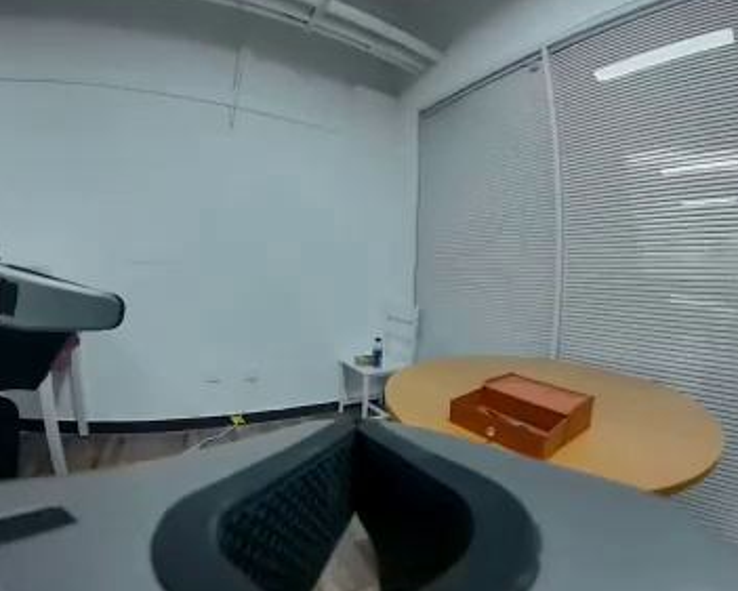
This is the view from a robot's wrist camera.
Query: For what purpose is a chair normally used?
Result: A chair is normally used to provide a seat for one person.
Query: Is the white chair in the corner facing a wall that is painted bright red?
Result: No, the walls near the white chair are pale rather than bright red.
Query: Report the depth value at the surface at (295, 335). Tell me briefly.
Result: Close to 7.5 feet.
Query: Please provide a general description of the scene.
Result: The photograph shows an indoor room with pale walls and large windows or glass panels covered by horizontal blinds. A rounded wooden-toned table holds a reddish-brown container, and a white chair stands in the corner behind it. Dark and grey parts of what appears to be robotic equipment occupy the foreground and the left edge.
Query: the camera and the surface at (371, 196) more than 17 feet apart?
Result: no
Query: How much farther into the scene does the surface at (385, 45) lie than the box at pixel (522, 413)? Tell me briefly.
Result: The gap is 4.1 feet.
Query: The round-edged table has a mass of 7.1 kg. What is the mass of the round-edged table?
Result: The mass of the round-edged table is 7.1 kg.
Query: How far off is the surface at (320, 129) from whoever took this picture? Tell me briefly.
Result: 7.3 feet from the camera.
